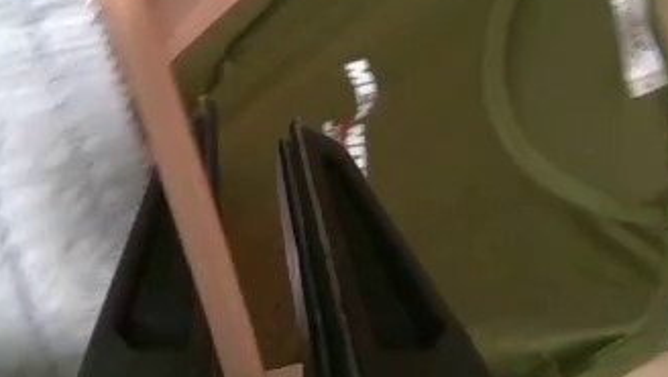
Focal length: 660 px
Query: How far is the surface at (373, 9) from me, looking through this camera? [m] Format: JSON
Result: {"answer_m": 0.541}
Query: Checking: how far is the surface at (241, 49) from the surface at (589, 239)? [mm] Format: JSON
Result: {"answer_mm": 411}
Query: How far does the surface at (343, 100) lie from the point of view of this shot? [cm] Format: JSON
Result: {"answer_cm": 54.0}
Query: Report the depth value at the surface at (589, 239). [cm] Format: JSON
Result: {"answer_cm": 38.4}
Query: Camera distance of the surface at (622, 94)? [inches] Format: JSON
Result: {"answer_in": 15.2}
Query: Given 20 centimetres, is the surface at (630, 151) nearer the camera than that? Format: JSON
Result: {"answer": false}
